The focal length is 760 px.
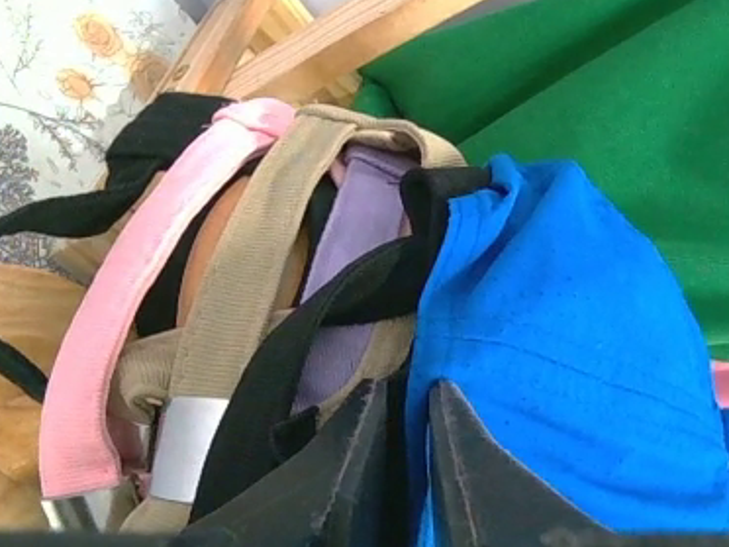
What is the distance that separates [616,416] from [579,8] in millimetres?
299

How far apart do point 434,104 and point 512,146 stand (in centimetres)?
7.7

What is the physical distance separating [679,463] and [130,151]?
5.99 inches

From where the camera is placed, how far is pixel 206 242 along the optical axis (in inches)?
7.02

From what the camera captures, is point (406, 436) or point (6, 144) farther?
point (6, 144)

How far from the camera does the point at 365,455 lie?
10.7 cm

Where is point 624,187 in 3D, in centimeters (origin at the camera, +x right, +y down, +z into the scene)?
(13.8, -4.6, 39.7)

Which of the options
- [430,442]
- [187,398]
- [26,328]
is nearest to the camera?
[430,442]

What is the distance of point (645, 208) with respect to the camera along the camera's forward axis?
0.394 meters

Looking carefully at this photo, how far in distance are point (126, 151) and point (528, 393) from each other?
4.66 inches

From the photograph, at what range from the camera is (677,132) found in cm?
37.5

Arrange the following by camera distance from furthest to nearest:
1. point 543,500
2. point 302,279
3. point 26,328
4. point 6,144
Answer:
point 6,144, point 26,328, point 302,279, point 543,500

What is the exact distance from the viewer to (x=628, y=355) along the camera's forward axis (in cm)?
16.2

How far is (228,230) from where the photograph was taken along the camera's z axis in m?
0.175

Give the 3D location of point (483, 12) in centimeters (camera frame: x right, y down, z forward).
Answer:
(7.1, -15.5, 45.3)

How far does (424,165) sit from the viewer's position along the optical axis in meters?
0.183

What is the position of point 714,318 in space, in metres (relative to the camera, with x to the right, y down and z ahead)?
(0.175, 0.023, 0.368)

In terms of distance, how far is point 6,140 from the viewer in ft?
1.244

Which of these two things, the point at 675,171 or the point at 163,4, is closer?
the point at 675,171

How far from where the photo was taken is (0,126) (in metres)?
0.379

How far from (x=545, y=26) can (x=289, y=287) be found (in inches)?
11.77

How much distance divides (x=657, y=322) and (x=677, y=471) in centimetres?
3.4

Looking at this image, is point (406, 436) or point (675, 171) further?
point (675, 171)
